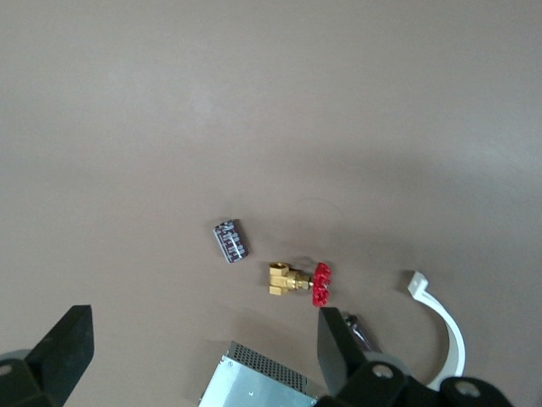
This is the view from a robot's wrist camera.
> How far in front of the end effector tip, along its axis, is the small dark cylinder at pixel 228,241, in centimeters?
The small dark cylinder at pixel 228,241 is 29.9 cm ahead.
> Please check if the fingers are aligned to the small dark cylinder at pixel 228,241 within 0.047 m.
Yes
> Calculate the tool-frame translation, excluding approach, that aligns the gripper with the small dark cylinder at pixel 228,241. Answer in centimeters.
To line the gripper up with the small dark cylinder at pixel 228,241 in its own frame, it should move 0.9 cm right and 3.5 cm down.
